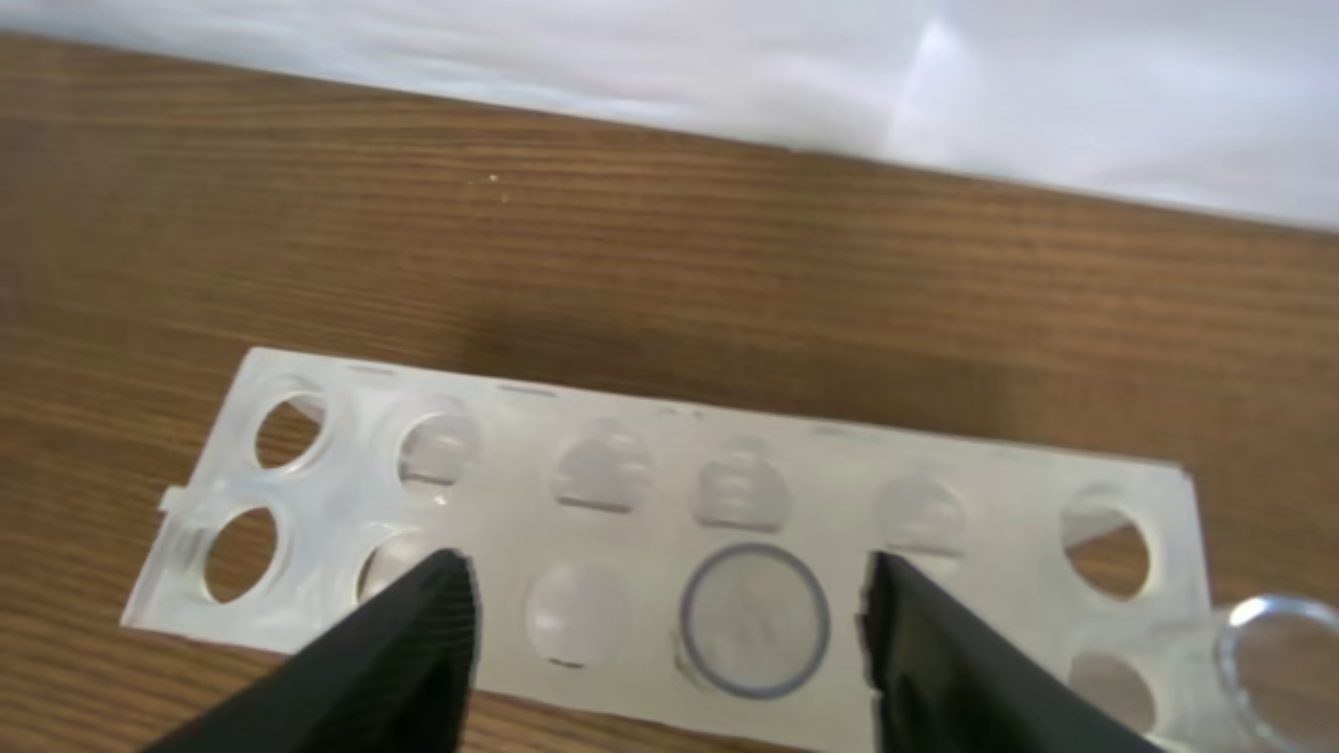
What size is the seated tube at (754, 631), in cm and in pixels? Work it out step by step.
Actual size ≈ 2.5 cm
Edge pixels: (754, 544), (754, 697)
Apparent size = 697 − 544 = 153 px
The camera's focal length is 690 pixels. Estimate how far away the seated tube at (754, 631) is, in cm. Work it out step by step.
Depth = focal length × actual size / apparent size = 690 × 2.5 / 153 = 11.3 cm
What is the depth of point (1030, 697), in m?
0.062
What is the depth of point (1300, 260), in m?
0.240
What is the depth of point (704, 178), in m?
0.268
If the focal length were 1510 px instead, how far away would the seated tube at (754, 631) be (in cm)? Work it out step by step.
Depth = focal length × actual size / apparent size = 1510 × 2.5 / 153 = 24.7 cm
